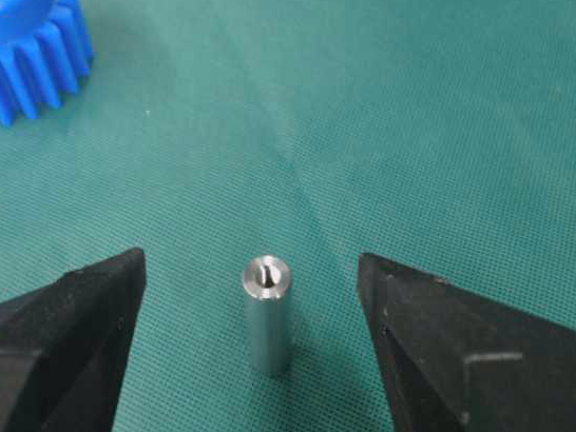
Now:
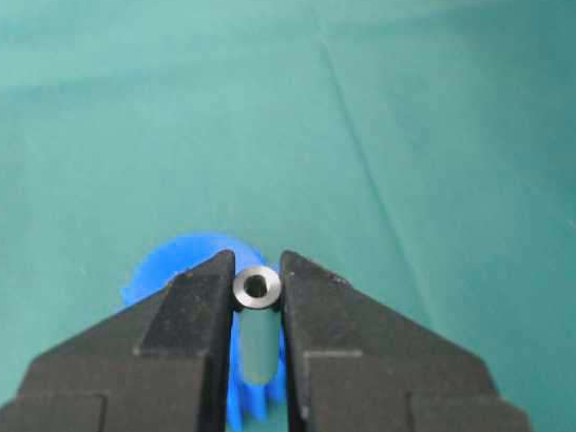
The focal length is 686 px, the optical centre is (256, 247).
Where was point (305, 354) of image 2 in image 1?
on the gripper
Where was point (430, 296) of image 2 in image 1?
[220, 1]
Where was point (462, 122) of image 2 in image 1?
out of view
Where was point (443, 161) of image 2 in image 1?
out of view
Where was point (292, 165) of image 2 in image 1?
out of view
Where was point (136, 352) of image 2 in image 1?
on the gripper
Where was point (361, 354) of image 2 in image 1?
on the gripper
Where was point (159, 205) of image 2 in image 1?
out of view
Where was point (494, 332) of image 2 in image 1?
[280, 21]
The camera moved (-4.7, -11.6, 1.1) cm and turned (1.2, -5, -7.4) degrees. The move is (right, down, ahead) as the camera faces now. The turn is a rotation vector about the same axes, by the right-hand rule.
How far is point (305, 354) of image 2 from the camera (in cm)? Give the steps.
In image 1: it moves with the camera, so can't triangulate
Estimated depth ≈ 10.0 cm
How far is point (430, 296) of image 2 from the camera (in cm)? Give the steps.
In image 1: (220, 1)
Lens distortion: small
Corrected for the turn = (220, 1) rotated by (-1.2, 5, 7.4) degrees = (311, 18)
Parallax in y = 18 − 296 = -278 px
Pixels from centre = 18 − 247 = -229 px
Depth = (focal length × move down − pixels from centre × move ahead) / parallax = (686 × (-11.6) − (-229) × 1.1) / (-278) = (-7957.6 − (-251.9)) / (-278) = -7705.7 / (-278) = 27.7 cm
